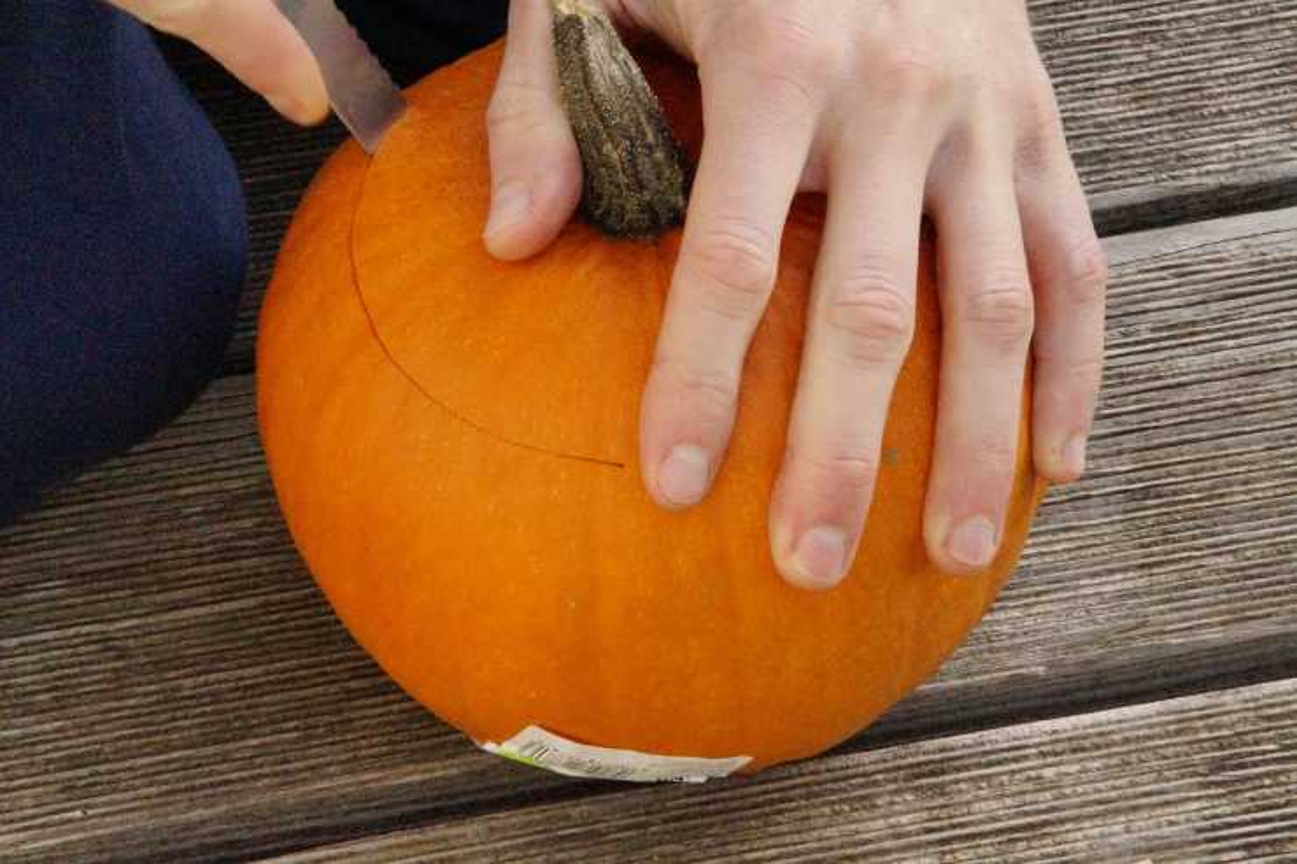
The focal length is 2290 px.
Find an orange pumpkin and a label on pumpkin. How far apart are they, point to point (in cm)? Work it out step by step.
Orange pumpkin: at (544, 472), depth ~ 48.7 cm
Label on pumpkin: at (609, 761), depth ~ 53.1 cm
Difference in the image plane ~ 6.9 cm
Depth difference = 53.1 - 48.7 = 4.4 cm
Total distance = sqrt(difference in the image plane**2 + depth difference**2) = sqrt(6.9**2 + 4.4**2) = 8.2 cm
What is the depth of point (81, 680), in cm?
59.9
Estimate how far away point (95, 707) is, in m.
0.594
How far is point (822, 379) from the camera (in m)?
0.479
